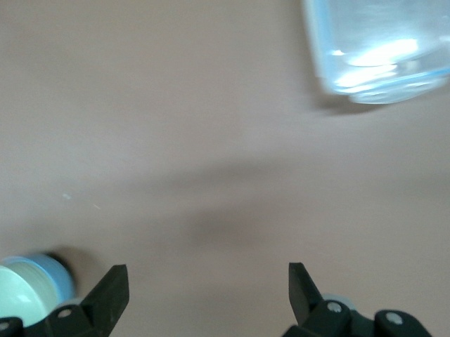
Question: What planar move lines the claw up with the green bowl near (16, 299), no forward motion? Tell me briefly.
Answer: 30.2 cm to the left and 16.2 cm down.

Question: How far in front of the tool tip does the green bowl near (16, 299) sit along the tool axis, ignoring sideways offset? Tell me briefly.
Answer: Roughly 22.7 cm ahead of the tips.

